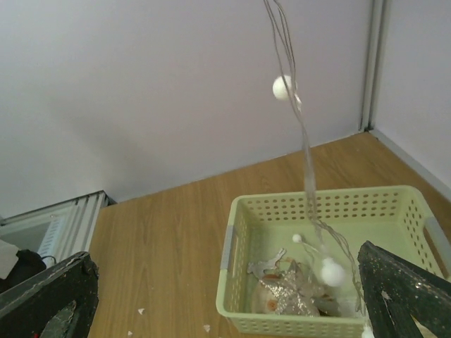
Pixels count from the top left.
What's the remaining forward stroke to the white bulb near column 332, row 271?
A) 2.7 cm
B) 23.4 cm
C) 11.4 cm
D) 5.6 cm
B
Which way is the white bulb near column 332, row 271 from the gripper, left or right?
A) left
B) right
B
In the gripper's frame, where vertically is the white bulb near column 332, row 271 compared with the gripper's line of pointing?
A) 25.1 cm down
B) 25.1 cm up
A
